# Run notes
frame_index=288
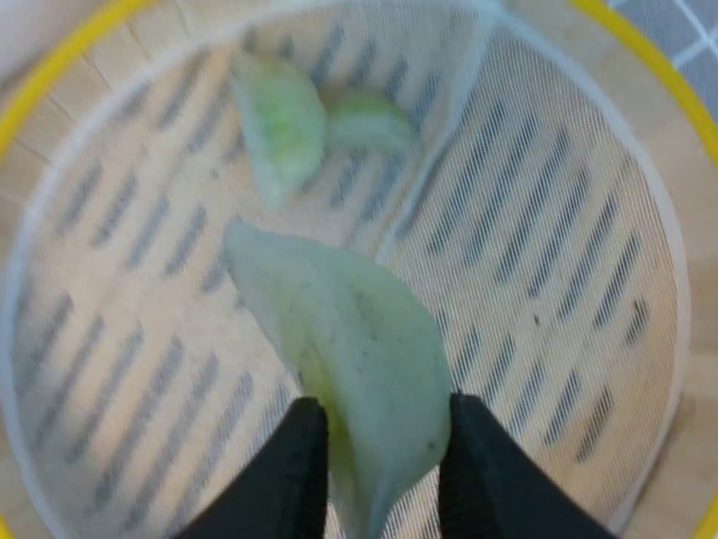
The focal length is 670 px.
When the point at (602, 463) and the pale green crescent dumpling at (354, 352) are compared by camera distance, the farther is the point at (602, 463).
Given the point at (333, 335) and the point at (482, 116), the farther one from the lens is the point at (482, 116).
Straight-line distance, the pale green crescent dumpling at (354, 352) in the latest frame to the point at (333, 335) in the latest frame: 0.005m.
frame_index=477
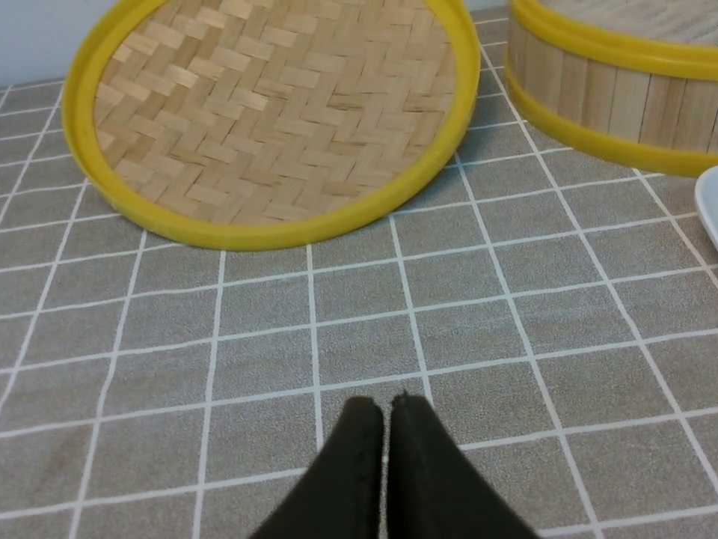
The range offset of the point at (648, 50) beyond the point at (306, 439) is 0.073m.
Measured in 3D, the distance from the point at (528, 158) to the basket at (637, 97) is 0.070m.
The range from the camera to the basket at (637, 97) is 0.368m.
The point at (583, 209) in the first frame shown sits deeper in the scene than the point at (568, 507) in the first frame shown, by 0.181m.
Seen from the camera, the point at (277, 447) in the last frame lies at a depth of 0.276m.
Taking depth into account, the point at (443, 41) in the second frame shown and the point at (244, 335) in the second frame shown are 0.236m apart.
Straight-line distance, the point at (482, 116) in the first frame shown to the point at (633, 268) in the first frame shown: 0.082m.
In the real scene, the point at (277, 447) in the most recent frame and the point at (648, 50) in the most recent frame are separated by 0.271m, point to point.
